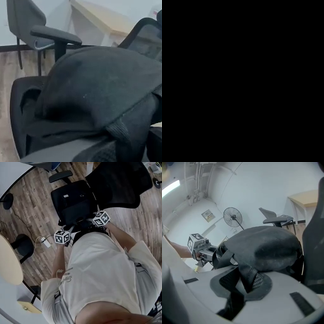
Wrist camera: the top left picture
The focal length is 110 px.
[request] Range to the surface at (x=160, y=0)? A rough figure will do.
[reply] 143 cm.
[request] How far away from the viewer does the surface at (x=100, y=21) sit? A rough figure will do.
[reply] 68 cm.
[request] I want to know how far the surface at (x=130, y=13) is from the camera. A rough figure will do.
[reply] 156 cm.
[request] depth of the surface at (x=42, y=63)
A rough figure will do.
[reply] 140 cm.
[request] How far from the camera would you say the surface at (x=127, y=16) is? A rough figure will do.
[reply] 159 cm.
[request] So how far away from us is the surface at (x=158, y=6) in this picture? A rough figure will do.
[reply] 152 cm.
